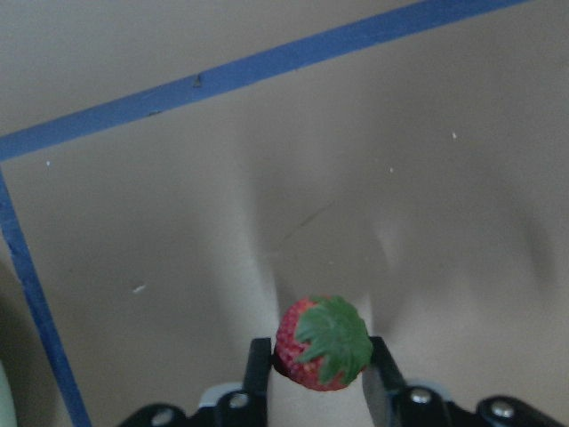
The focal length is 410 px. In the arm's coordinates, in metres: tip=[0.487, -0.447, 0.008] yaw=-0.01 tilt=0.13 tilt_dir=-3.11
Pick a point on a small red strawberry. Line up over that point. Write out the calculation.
Small red strawberry: pixel (323, 347)
Going straight down, the gripper lands at: (317, 363)
Gap right in the image ≈ 0.004 m
Gap up in the image ≈ 0.018 m
Image right, in the arm's axes = (cos(yaw), sin(yaw)) = (cos(-0.01), sin(-0.01)) = (1.000, -0.010)
Image up, in the arm's axes = (-sin(yaw), cos(yaw)) = (0.010, 1.000)
Move = gap right · image right + gap up · image up = 0.004 · (1.000, -0.010) + 0.018 · (0.010, 1.000) = (0.004, 0.018) m
New position = tip + move = (0.487, -0.447) + (0.004, 0.018) = (0.491, -0.429) m
Length of the move = √(0.004² + 0.018²) = 0.018 m
Already lined up (within 0.02 m)? 0.018 < 0.02, so yes
